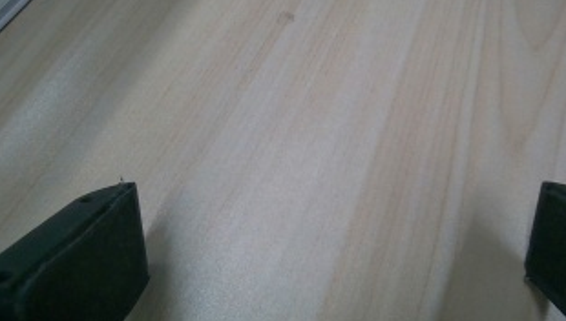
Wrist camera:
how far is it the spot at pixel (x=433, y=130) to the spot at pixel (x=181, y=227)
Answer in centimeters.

7.6 centimeters

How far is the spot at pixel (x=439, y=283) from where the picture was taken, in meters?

0.095 meters

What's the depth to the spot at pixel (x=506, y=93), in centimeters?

12.1 centimeters

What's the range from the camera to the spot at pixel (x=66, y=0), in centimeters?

14.4 centimeters

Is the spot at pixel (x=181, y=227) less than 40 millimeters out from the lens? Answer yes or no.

no

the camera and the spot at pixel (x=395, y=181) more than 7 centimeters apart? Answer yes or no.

yes

